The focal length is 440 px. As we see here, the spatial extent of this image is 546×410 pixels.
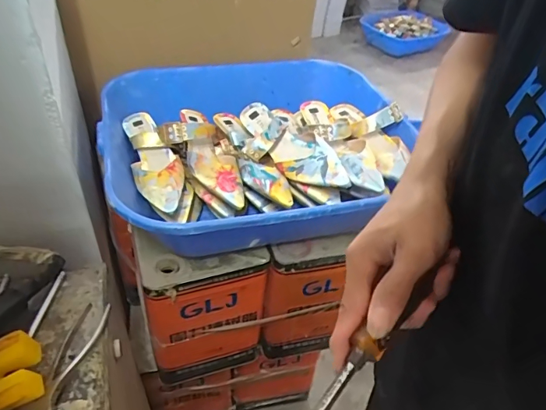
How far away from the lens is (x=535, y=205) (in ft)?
0.772

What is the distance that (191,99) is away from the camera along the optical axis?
1034mm

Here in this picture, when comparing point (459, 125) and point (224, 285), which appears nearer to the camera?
point (459, 125)

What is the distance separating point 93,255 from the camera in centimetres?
87.9

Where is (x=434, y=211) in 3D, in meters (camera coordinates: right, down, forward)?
(0.119, 0.005, 0.323)

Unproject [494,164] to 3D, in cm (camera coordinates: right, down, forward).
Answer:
(14.3, -2.6, 28.3)

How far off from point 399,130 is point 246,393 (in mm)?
773

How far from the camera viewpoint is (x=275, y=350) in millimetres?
1004

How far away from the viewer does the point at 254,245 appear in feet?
2.631

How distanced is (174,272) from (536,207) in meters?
0.638

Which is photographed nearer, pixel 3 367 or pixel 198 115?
pixel 3 367

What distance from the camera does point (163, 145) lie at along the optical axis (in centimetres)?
82.1

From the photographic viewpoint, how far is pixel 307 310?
908 millimetres

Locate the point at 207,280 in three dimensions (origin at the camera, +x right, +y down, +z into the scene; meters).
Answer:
(-0.115, 0.132, 0.774)

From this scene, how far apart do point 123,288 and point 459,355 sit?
0.919 metres

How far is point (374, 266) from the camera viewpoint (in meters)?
0.326

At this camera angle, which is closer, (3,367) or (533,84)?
(533,84)

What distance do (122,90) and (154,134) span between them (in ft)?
0.543

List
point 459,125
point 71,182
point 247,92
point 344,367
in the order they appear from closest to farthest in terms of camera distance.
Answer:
1. point 344,367
2. point 459,125
3. point 71,182
4. point 247,92

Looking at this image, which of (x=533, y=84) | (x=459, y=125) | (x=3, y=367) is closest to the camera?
(x=533, y=84)

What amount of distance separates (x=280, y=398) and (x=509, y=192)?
111.9 cm

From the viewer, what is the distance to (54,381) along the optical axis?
55.5 centimetres

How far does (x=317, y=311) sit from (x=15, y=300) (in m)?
0.559
